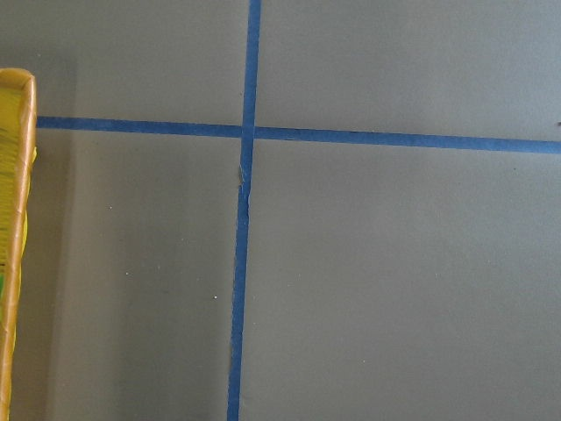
Estimate depth: point (363, 102).
1. 0.171m
2. 0.682m
3. 0.341m
4. 0.085m
Answer: 3.
What is the distance between the camera and point (204, 370)?
1. 0.147m
2. 0.344m
3. 0.225m
4. 0.527m
Answer: 2.
How far apart, point to point, are point (204, 370) and point (292, 182)?
1. 0.118m
2. 0.176m
Answer: 2.
How much distance lies between point (173, 128) and point (316, 334), point to point?
1. 0.385m
2. 0.212m
Answer: 2.
Looking at this photo, what's the depth of point (109, 17)?
1. 0.340m
2. 0.193m
Answer: 1.
Distance of point (126, 103) from the lens?
1. 0.748m
2. 0.341m
3. 0.505m
Answer: 2.
